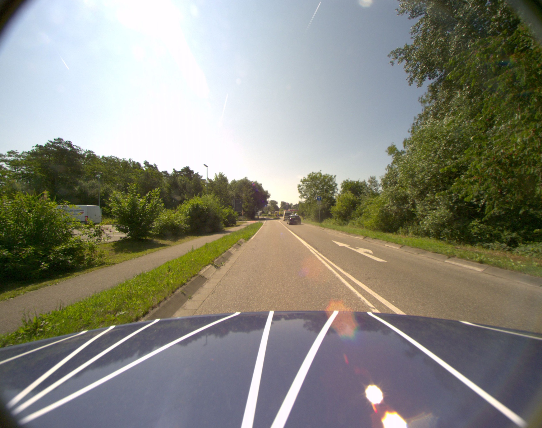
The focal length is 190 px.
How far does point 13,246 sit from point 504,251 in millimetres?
16953

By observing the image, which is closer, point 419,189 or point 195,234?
point 419,189

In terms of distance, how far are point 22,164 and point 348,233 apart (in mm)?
73828

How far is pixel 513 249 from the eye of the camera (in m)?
7.46

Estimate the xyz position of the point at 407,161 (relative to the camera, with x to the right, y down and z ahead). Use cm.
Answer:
(942, -377, 1319)

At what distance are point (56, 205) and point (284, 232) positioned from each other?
1361 centimetres

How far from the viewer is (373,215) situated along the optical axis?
14.0 metres

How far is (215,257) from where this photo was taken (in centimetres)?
681

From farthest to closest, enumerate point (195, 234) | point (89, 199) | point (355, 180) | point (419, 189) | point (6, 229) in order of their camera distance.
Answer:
1. point (89, 199)
2. point (355, 180)
3. point (195, 234)
4. point (419, 189)
5. point (6, 229)

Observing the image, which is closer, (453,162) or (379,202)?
(453,162)

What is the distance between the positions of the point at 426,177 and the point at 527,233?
432 cm

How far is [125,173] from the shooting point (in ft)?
192

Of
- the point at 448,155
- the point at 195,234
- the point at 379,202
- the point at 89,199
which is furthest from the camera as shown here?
the point at 89,199

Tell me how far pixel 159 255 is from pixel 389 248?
34.8ft

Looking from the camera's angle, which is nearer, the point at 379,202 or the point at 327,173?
the point at 379,202

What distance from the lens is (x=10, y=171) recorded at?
48.6 metres

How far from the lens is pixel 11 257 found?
5.30 meters

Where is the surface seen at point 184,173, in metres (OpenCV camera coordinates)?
(-31.57, -15.26, 68.35)

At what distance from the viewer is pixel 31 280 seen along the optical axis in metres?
5.52

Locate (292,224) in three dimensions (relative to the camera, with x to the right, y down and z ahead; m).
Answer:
(2.99, 1.28, 27.95)

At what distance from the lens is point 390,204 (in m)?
13.7

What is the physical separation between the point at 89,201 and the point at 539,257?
2507 inches

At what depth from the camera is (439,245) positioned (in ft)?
28.7
